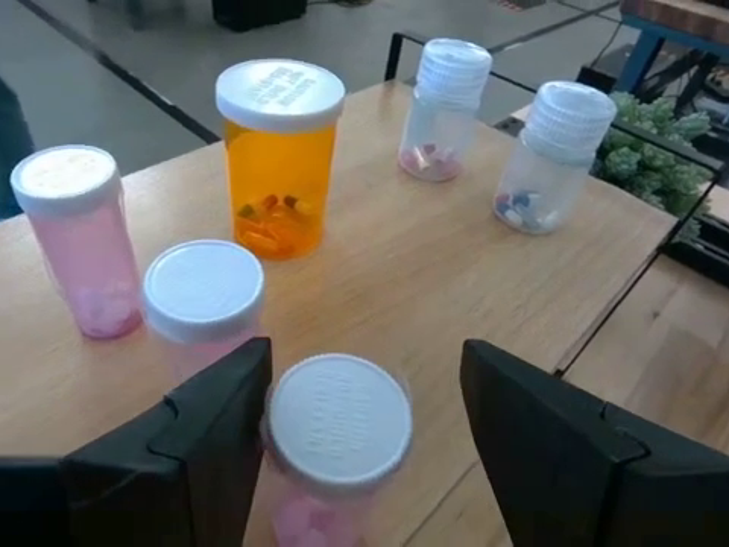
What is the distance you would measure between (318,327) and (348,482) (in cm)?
10.2

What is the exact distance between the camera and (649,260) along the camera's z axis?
9.37 inches

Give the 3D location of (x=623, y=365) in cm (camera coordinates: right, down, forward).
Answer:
(19.3, 6.9, 37.8)

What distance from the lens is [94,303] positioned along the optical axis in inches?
6.05

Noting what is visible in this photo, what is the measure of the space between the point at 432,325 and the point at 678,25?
1338 mm

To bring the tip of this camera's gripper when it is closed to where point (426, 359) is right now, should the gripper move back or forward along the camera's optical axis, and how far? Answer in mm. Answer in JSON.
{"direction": "forward", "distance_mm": 67}

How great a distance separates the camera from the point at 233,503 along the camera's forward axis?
0.246 feet

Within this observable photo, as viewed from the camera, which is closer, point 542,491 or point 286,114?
point 542,491

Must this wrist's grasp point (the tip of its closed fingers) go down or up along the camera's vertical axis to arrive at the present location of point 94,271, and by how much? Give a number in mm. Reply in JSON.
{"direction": "up", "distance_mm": 21}

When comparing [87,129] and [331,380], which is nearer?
[331,380]

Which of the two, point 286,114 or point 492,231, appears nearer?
point 286,114

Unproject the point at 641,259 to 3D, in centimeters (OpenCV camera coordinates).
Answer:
(12.7, -0.7, 23.4)

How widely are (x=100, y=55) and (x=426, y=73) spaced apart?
2.869 meters

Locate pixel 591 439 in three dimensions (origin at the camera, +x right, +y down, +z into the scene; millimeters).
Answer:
(30, 22, 66)

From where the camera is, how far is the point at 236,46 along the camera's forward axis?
2.731 m

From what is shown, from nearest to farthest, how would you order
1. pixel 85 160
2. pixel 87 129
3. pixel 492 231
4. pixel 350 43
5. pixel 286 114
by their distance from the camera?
pixel 85 160, pixel 286 114, pixel 492 231, pixel 87 129, pixel 350 43

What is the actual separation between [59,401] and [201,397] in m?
0.104

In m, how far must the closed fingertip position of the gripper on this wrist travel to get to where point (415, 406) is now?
0.060

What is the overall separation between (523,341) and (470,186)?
0.101 meters

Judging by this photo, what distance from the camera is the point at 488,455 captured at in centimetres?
9.4

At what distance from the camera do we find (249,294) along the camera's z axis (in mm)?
109

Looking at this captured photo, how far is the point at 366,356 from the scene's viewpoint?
0.175 meters

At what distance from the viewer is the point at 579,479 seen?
69mm

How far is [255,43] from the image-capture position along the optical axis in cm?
278.6

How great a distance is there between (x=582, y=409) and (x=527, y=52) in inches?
131.92

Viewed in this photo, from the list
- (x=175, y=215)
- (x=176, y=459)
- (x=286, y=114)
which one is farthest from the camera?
(x=175, y=215)

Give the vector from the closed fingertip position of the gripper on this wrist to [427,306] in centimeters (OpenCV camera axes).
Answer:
(2.2, -0.7, 8.6)
